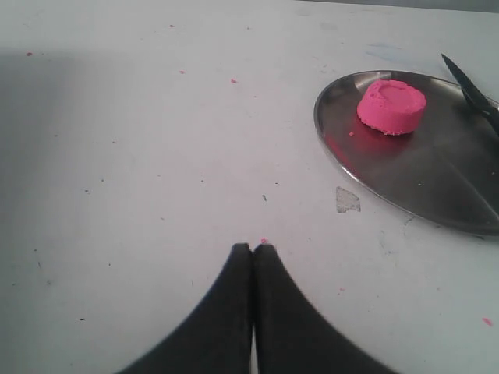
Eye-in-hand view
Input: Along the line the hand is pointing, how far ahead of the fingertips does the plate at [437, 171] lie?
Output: 252 mm
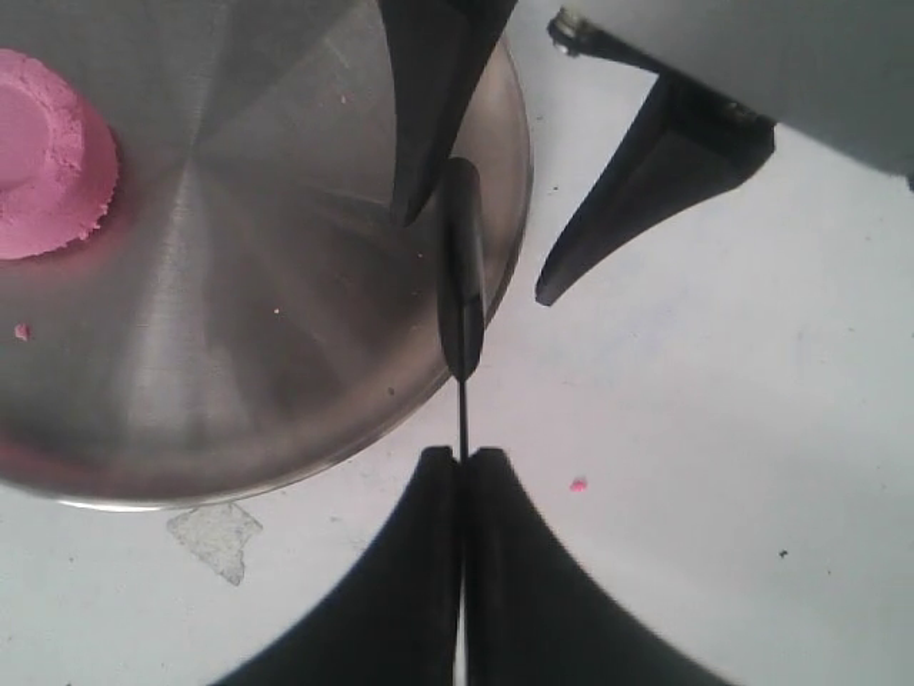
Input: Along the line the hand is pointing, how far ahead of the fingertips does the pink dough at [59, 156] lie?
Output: 134 mm
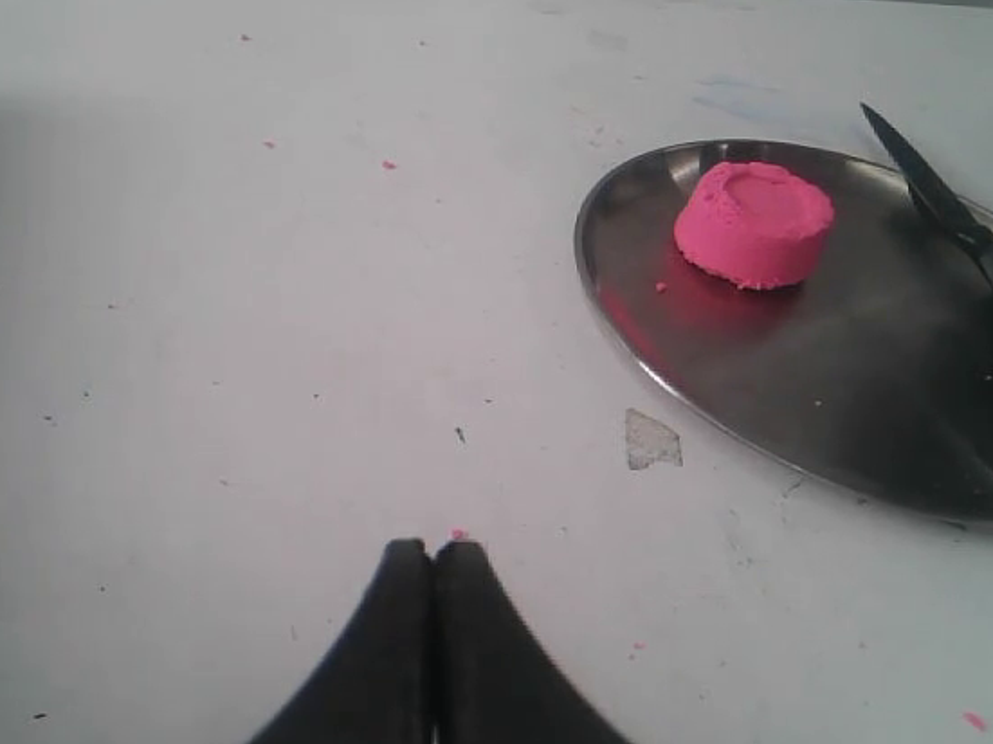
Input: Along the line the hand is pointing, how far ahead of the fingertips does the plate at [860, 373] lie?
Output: 252 mm
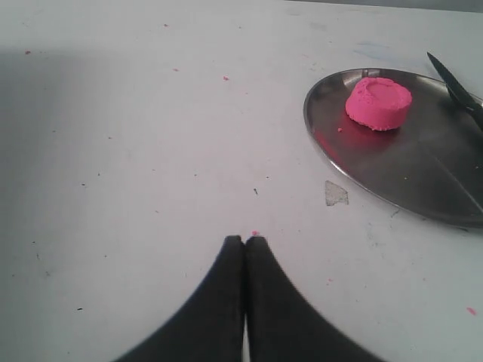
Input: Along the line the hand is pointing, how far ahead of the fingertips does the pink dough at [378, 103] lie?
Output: 294 mm
